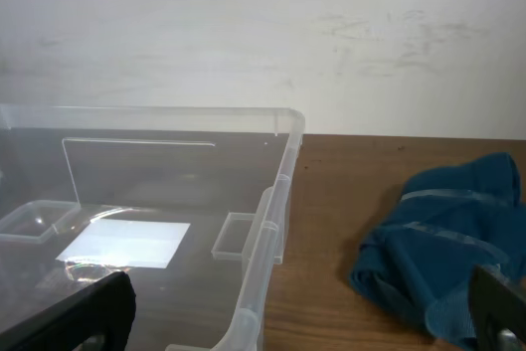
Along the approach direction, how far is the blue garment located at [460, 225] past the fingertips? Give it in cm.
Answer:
Still 17.5 cm.
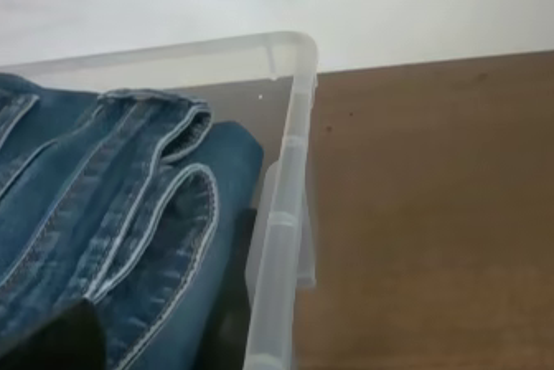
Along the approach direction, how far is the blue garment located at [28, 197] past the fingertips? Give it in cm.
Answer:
Still 13.6 cm.
